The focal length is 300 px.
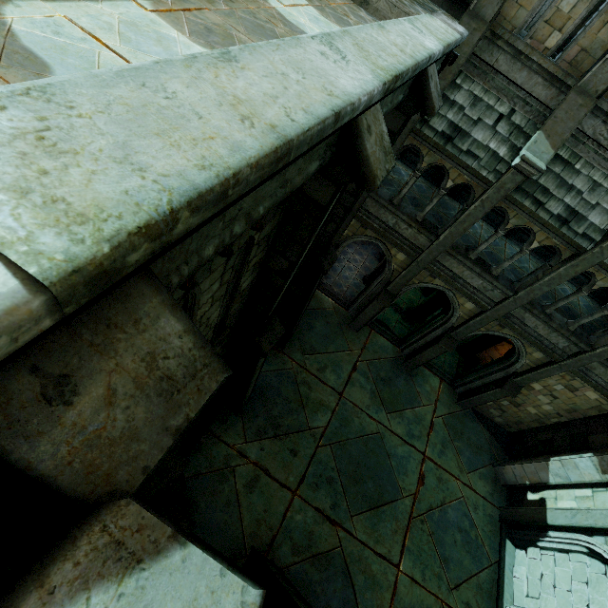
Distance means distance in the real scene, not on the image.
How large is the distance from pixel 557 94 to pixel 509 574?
15.9 meters

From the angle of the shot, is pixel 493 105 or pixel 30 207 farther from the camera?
pixel 493 105

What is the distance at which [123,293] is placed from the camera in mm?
1216

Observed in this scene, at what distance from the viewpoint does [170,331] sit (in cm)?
136

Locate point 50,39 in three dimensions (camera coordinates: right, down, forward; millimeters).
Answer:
(-1916, -2002, 2301)

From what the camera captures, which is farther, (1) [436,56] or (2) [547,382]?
(2) [547,382]

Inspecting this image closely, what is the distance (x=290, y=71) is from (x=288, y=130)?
781 mm

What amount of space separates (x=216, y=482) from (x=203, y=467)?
0.58 meters

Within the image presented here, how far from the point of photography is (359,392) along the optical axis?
13062mm

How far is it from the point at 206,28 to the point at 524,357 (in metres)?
14.0

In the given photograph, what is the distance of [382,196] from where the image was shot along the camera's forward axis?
10.4 metres

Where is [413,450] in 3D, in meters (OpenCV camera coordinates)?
(4.54, 6.08, 12.59)

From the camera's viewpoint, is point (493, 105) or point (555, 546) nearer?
point (493, 105)

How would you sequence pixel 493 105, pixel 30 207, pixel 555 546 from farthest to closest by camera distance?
pixel 555 546, pixel 493 105, pixel 30 207

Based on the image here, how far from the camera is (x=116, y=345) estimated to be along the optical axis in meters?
1.19

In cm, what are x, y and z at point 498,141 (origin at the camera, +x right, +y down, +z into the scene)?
(531, -445, 830)

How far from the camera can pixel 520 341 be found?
11.5 m

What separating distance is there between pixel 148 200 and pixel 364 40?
3489 millimetres

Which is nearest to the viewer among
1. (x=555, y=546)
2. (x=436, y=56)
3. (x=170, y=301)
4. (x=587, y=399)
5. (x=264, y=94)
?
(x=170, y=301)

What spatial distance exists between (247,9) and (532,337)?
1245 cm

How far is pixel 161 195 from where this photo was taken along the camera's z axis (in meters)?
1.14

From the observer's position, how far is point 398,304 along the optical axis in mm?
17109

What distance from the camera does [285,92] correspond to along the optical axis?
1947mm
